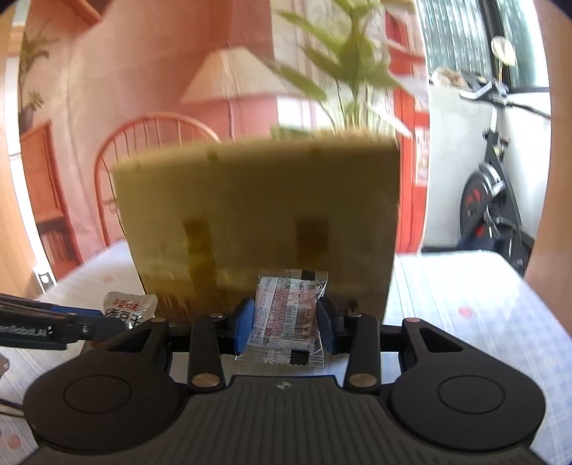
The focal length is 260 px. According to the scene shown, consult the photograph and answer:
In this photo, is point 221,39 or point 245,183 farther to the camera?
point 221,39

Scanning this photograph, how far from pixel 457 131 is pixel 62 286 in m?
1.837

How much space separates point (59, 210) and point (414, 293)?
35.92 inches

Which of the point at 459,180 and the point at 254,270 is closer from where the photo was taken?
the point at 254,270

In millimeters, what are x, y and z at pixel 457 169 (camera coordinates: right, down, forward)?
(1024, -401, 1299)

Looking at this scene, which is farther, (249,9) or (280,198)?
(249,9)

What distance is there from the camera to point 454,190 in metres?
1.343

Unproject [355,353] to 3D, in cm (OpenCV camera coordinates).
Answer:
(2.0, 3.3, 6.9)

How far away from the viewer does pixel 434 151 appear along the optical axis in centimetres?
131.8

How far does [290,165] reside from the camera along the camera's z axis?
0.204m

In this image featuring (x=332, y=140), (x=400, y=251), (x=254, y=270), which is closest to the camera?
(x=332, y=140)

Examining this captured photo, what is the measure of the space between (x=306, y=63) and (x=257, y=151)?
0.447m

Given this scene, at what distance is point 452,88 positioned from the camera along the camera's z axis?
1141 mm

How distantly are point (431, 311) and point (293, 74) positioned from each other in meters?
0.535

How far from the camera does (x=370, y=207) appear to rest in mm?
207

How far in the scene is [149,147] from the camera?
1.842 ft

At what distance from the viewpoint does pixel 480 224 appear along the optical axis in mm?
1041

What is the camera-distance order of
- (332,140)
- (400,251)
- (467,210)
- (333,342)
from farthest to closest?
(467,210) → (400,251) → (332,140) → (333,342)

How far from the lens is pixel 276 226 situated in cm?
23.0

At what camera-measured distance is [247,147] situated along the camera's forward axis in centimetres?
20.5

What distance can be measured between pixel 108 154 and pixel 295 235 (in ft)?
1.986

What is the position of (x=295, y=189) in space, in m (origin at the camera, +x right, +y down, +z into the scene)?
(0.010, -0.039, 0.213)

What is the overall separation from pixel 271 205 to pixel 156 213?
0.409ft
